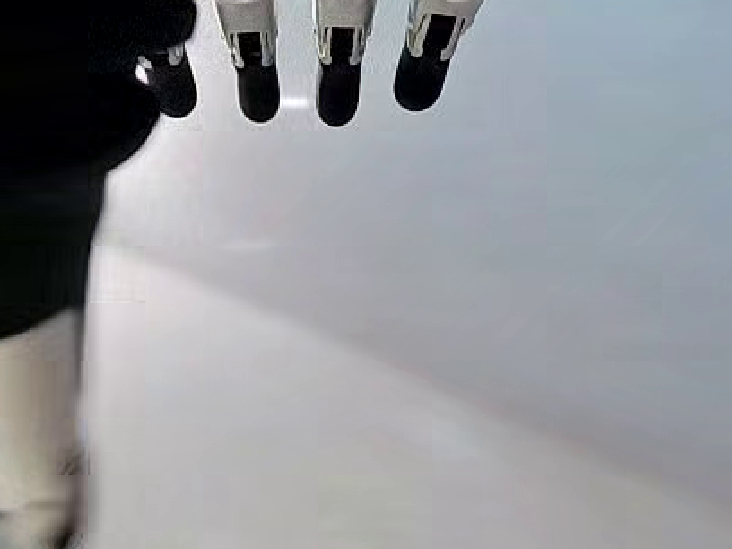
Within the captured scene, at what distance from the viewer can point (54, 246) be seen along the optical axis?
0.064m

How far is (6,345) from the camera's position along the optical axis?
69 millimetres

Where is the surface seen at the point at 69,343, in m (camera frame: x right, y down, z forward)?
(-0.045, 0.011, 0.080)

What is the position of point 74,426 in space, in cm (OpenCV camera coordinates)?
(-5.6, 2.9, 10.3)

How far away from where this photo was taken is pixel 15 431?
88 millimetres

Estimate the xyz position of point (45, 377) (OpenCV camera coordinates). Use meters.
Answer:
(-0.049, 0.016, 0.081)

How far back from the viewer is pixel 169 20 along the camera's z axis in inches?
2.49

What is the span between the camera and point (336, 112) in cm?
22.5

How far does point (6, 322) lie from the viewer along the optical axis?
2.57 inches

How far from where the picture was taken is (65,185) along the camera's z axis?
59 mm

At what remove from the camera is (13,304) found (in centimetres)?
6.4

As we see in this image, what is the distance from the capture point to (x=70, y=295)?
0.071 metres
